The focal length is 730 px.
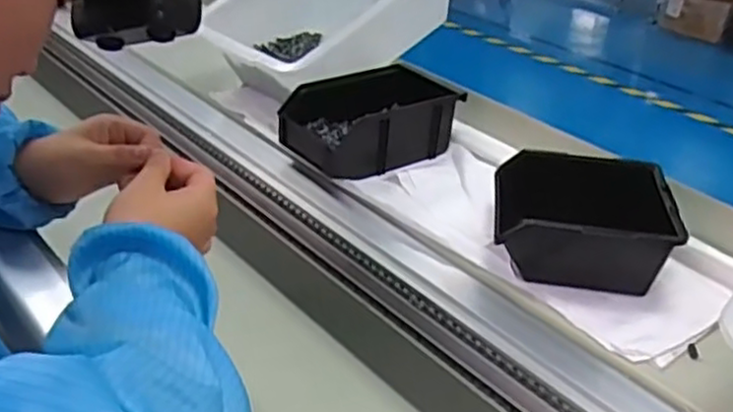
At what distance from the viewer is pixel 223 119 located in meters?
0.80

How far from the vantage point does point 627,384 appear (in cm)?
48.1

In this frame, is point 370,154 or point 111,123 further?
point 370,154

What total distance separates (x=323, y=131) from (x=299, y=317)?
0.19 meters

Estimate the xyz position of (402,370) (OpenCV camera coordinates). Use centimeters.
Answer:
(3.1, 13.9, 62.1)

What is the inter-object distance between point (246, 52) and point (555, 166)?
13.98 inches

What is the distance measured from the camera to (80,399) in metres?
0.30

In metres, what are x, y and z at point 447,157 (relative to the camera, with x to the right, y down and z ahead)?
(0.082, -0.049, 0.738)

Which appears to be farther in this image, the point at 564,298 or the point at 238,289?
the point at 238,289

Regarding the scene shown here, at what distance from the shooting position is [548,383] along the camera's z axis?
0.49 meters

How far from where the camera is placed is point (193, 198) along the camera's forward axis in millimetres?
533

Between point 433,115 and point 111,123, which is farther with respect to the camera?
point 433,115

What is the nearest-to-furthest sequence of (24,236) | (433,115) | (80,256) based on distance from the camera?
(80,256), (24,236), (433,115)

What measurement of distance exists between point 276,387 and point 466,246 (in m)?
0.19

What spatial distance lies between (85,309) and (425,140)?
38.8 cm

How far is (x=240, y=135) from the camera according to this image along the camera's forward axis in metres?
0.77

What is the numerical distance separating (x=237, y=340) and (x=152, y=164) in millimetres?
172

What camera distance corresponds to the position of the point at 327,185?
686 millimetres

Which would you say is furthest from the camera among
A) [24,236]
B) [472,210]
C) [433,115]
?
[433,115]

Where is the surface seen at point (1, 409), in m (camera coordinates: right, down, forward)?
(-0.137, 0.077, 0.275)

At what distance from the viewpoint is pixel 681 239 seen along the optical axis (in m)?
0.51

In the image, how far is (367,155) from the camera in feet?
2.23

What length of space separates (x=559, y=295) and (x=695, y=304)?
100mm
